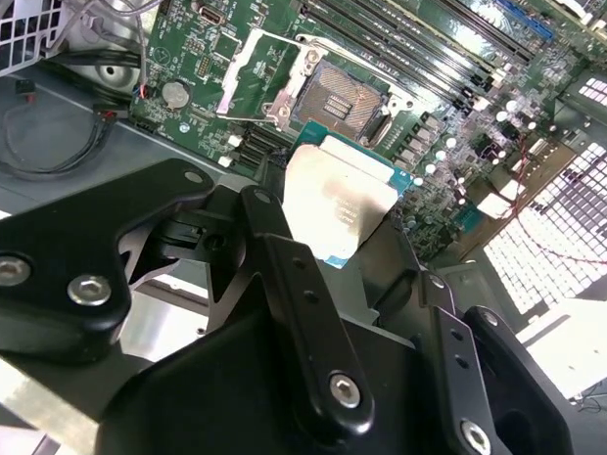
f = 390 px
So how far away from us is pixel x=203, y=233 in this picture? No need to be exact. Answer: 10 centimeters
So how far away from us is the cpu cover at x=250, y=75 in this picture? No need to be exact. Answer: 29 centimeters
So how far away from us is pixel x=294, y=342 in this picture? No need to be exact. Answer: 7 centimeters
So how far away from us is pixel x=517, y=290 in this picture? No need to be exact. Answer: 28 centimeters
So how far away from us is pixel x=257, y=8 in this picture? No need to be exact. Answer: 26 centimeters
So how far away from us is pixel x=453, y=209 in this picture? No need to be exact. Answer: 35 centimeters
